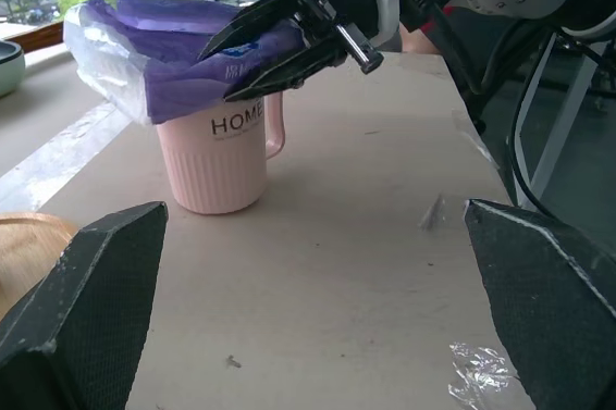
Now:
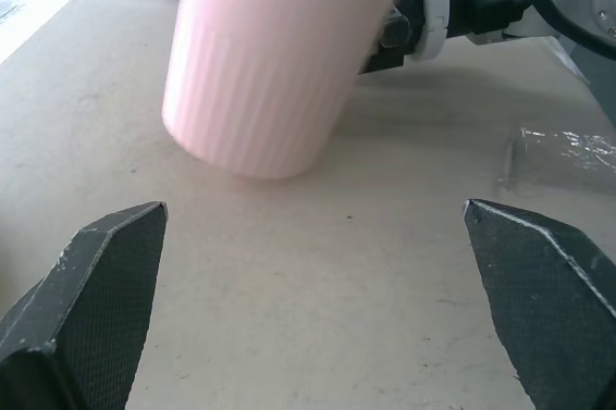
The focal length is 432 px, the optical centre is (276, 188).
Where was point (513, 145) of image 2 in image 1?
[434, 205]
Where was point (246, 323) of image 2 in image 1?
[248, 297]
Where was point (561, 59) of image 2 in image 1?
[482, 151]
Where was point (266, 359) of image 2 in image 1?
[259, 314]
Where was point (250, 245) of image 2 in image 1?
[253, 258]
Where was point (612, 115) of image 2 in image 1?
[508, 187]
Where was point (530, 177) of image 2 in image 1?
[441, 224]
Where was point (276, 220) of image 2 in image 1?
[271, 246]
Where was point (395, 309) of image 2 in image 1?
[339, 293]
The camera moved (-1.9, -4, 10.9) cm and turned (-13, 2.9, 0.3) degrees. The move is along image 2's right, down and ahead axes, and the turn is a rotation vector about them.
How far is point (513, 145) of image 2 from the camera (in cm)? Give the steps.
In image 1: (434, 205)
Lens distortion: small
Without the rotation = (434, 205) rotated by (13, -2.9, -0.3) degrees = (412, 106)
Parallax in x = 412 − 513 = -101 px
Pixels from centre = 412 − 276 = 136 px
Depth = (focal length × move right − pixels from centre × move ahead) / parallax = (432 × (-1.9) − 136 × 10.9) / (-101) = (-820.8 − 1482.4) / (-101) = -2303.2 / (-101) = 22.8 cm
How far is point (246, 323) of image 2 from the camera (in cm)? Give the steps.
In image 1: (248, 297)
Lens distortion: small
Without the rotation = (248, 297) rotated by (13, -2.9, -0.3) degrees = (227, 197)
Parallax in y = 197 − 323 = -126 px
Pixels from centre = 197 − 188 = 9 px
Depth = (focal length × move down − pixels from centre × move ahead) / parallax = (432 × (-4) − 9 × 10.9) / (-126) = (-1728 − 98.1) / (-126) = -1826.1 / (-126) = 14.5 cm
